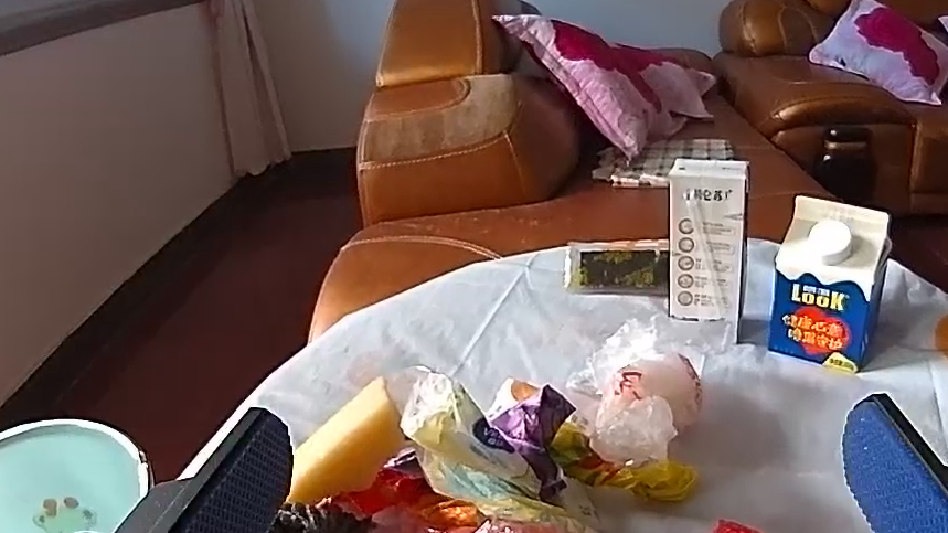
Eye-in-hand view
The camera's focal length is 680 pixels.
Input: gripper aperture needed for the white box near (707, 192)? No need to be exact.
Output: Around 5 centimetres, I'd say.
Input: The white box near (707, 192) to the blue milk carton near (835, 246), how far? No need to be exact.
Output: My estimate is 10 centimetres.
